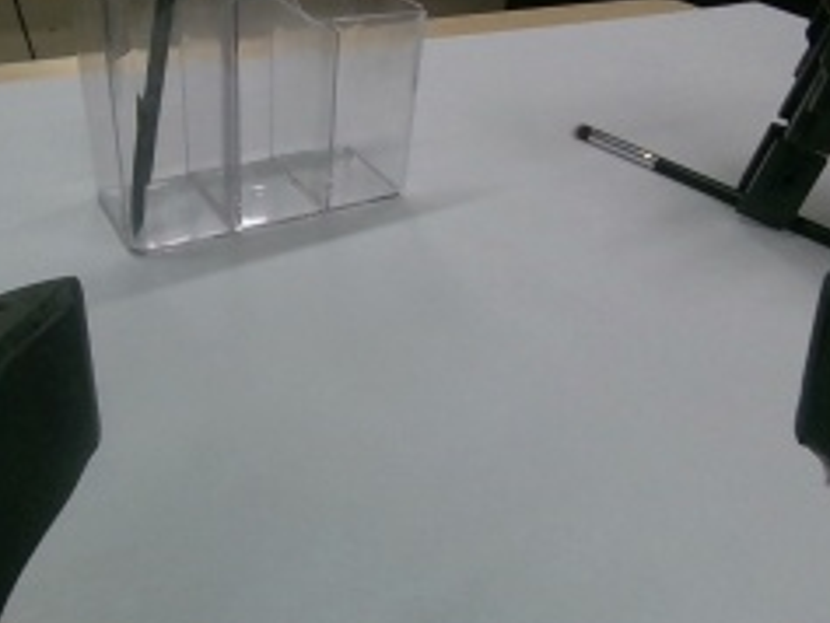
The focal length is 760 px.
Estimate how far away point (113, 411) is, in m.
0.227
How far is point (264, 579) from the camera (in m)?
0.186
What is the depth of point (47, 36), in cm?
143.2
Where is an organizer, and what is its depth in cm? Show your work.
Pixel: (260, 57)
Edges: (84, 104), (418, 66)
Size in the image = sqrt((418 - 84)^2 + (104 - 66)^2) = 336 px
Physical size ≈ 13.1 cm
Depth = focal length * physical size / size in the image = 760 * 13.1 / 336 = 29.6 cm
